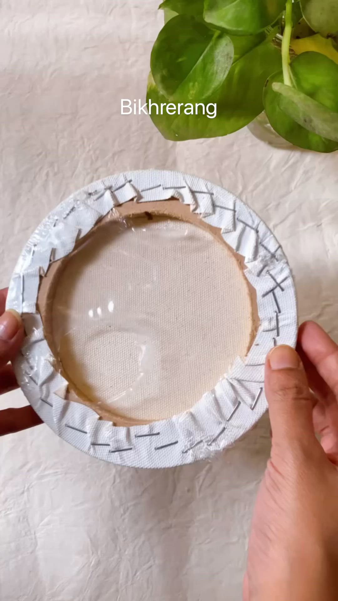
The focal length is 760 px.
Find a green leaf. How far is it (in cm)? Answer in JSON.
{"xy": [229, 94], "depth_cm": 41.0}
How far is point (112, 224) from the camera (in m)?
0.399
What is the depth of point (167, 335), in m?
0.394
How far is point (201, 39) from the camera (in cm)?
38.3
